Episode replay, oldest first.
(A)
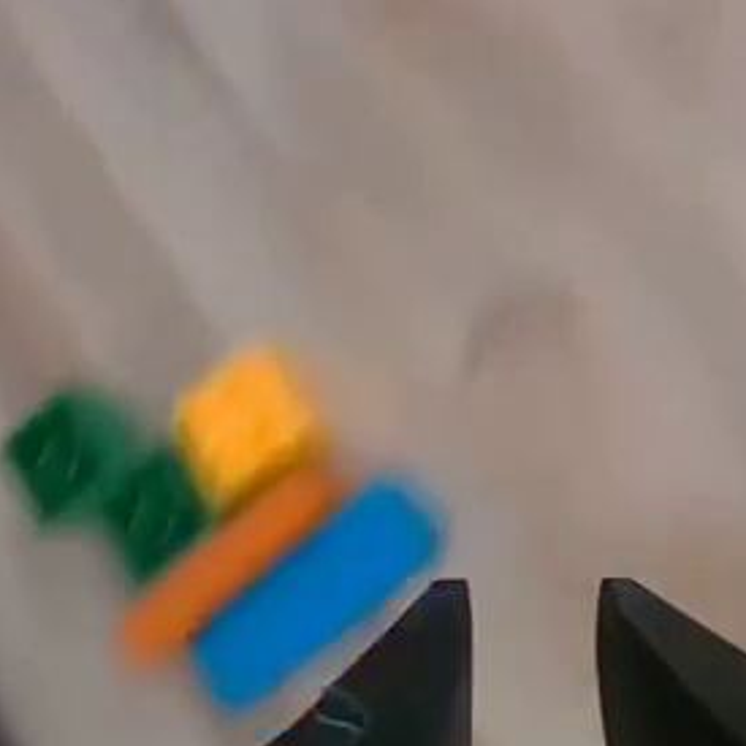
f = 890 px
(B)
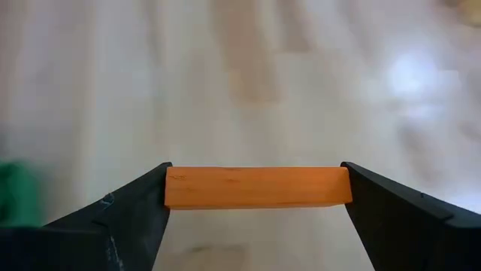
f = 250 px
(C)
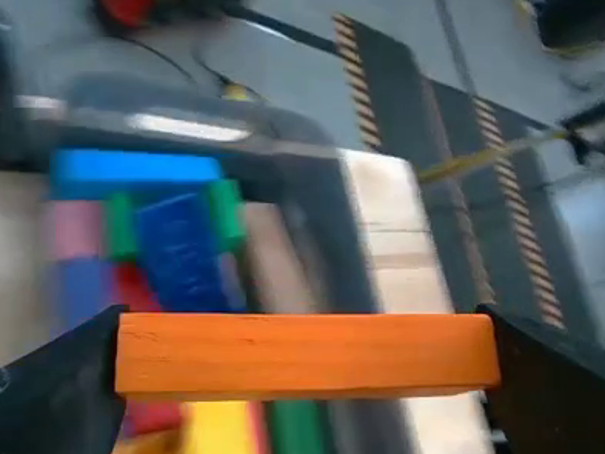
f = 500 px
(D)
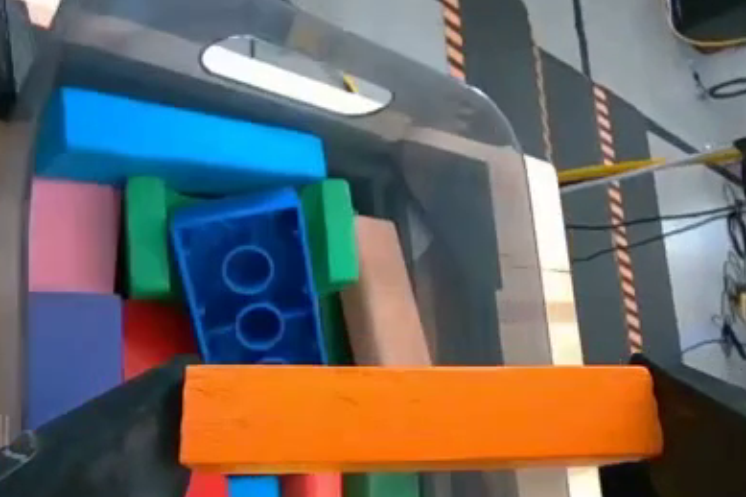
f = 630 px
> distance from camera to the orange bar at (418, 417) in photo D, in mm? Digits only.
90
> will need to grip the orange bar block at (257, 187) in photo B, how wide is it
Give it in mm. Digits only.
15
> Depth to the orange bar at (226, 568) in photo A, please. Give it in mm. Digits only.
235
